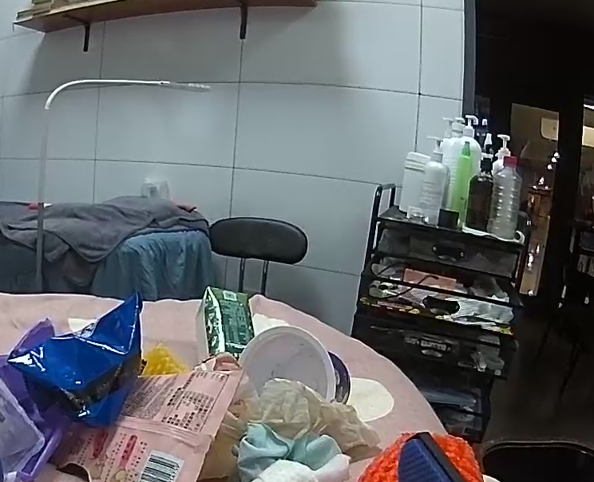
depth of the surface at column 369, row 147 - 1.524 m
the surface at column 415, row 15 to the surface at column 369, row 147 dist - 0.467 m
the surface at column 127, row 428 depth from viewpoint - 0.276 m
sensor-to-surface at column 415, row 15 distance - 1.427 m
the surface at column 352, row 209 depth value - 1.559 m
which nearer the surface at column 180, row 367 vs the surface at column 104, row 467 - the surface at column 104, row 467
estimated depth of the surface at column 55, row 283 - 1.043 m
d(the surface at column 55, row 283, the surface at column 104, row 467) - 0.900 m
